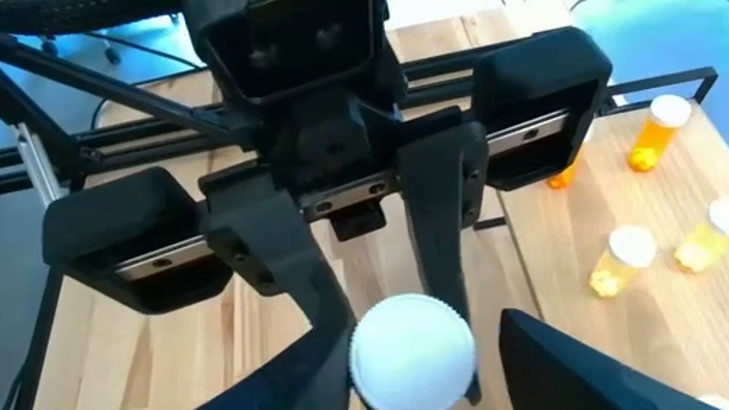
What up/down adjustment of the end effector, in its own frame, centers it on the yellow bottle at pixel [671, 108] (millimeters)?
Up by 38 mm.

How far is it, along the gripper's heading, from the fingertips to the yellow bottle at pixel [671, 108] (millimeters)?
246 mm.

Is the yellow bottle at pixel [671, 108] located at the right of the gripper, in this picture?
Yes.

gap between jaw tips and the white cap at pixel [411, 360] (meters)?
0.018 m.

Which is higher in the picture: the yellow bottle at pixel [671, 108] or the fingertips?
The yellow bottle at pixel [671, 108].

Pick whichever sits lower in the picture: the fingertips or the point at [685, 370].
The point at [685, 370].

